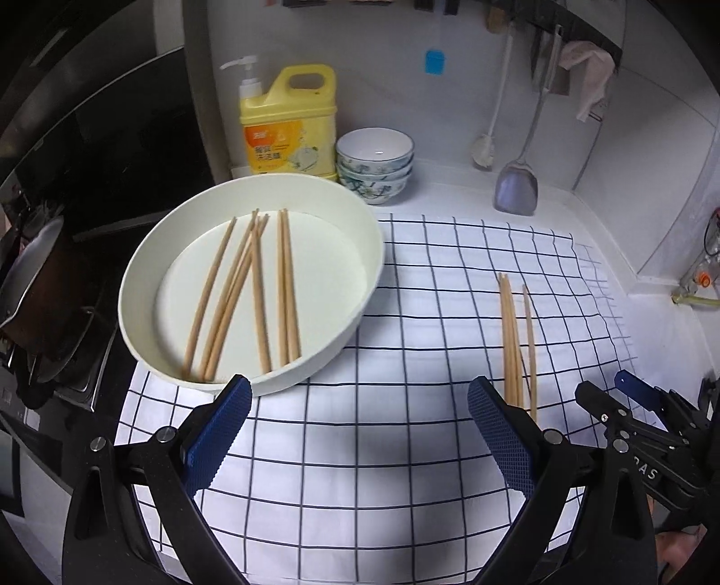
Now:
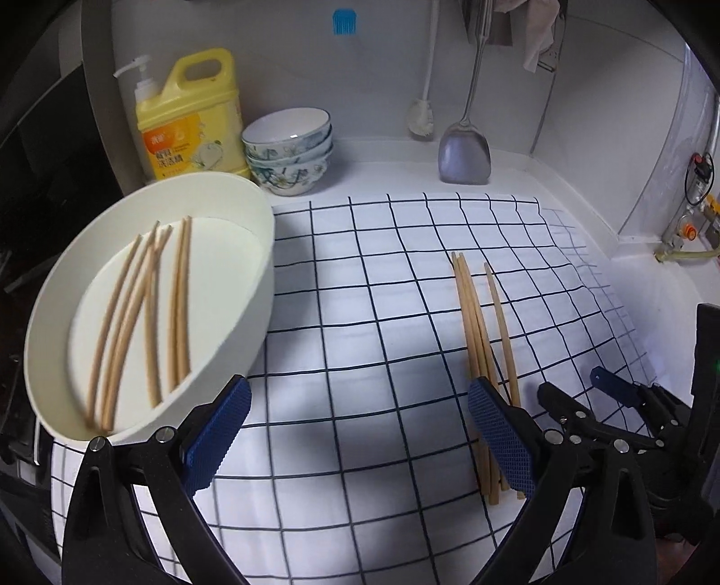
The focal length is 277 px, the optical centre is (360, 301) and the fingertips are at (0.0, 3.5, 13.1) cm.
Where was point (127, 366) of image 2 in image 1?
[230, 329]
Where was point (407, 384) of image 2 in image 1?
[460, 367]
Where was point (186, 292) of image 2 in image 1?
[292, 276]
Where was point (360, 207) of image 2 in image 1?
[431, 225]
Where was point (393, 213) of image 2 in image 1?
[457, 234]
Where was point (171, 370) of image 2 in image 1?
[282, 339]
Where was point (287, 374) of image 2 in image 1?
[373, 348]
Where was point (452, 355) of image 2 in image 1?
[492, 350]
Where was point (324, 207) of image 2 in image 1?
[402, 221]
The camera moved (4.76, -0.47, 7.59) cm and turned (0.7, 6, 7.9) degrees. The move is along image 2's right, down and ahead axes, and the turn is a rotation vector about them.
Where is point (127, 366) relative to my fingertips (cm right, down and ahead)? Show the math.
Same point in image 1: (230, 329)
Lens distortion: too large to triangulate
Estimated depth ≈ 16.8 cm
Right of the camera ≈ -19.8 cm
Down from the camera ≈ 5.5 cm
From the fingertips = (right, down, depth) − fingertips = (-19.8, 5.5, 16.8) − (0.0, 3.5, 13.1) = (-19.8, 2.0, 3.7) cm
Is that point where the fingertips would close? no
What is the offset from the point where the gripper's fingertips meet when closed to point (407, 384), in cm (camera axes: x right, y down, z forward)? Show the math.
Same point in image 1: (460, 367)
Lens distortion: too large to triangulate
Estimated depth ≈ 20.2 cm
Right of the camera ≈ 3.6 cm
Down from the camera ≈ 6.3 cm
From the fingertips = (right, down, depth) − fingertips = (3.6, 6.3, 20.2) − (0.0, 3.5, 13.1) = (3.6, 2.8, 7.1) cm
Is that point where the fingertips would close? no
